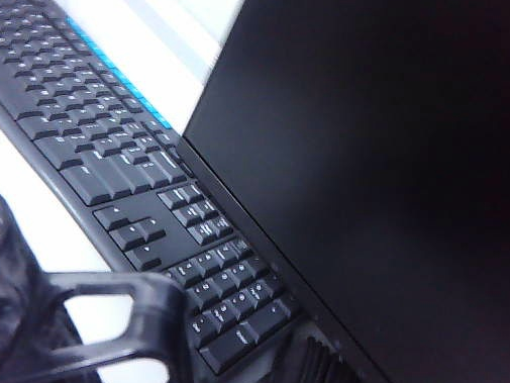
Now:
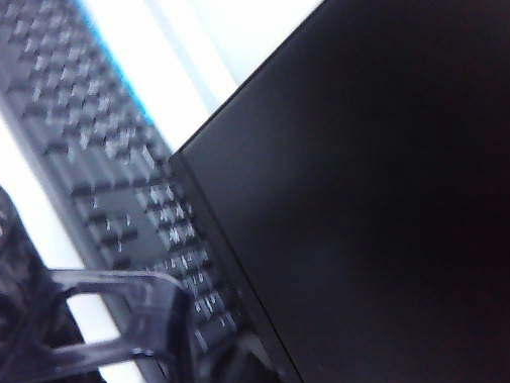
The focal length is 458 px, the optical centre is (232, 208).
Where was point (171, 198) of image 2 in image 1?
[198, 193]
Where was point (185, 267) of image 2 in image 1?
[221, 258]
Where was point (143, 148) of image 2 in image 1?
[162, 149]
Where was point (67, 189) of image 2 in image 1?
[85, 199]
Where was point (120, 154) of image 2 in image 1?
[138, 158]
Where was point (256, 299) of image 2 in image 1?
[292, 268]
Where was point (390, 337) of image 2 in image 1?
[446, 269]
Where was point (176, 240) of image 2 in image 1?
[208, 232]
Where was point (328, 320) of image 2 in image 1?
[373, 270]
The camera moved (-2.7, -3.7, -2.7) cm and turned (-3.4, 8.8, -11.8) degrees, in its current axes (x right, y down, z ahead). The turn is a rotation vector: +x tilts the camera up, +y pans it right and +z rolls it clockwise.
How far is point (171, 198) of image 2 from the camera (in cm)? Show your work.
Match in image 1: (198, 193)
Lens distortion: small
Without the rotation = (198, 193) rotated by (3.4, -8.8, 11.8) degrees = (133, 151)
Disparity in y = 151 - 198 = -47 px
Pixels from centre = 151 - 208 = -57 px
Depth = (focal length * move down - pixels from centre * move ahead) / disparity = (458 * (-3.7) - (-57) * (-2.7)) / (-47) = (-1694.6 - 153.9) / (-47) = -1848.5 / (-47) = 39.3 cm
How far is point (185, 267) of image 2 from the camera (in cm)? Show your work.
Match in image 1: (221, 258)
Lens distortion: small
Without the rotation = (221, 258) rotated by (3.4, -8.8, 11.8) degrees = (143, 221)
Disparity in y = 221 - 267 = -46 px
Pixels from centre = 221 - 208 = 13 px
Depth = (focal length * move down - pixels from centre * move ahead) / disparity = (458 * (-3.7) - 13 * (-2.7)) / (-46) = (-1694.6 - (-35.1)) / (-46) = -1659.5 / (-46) = 36.1 cm
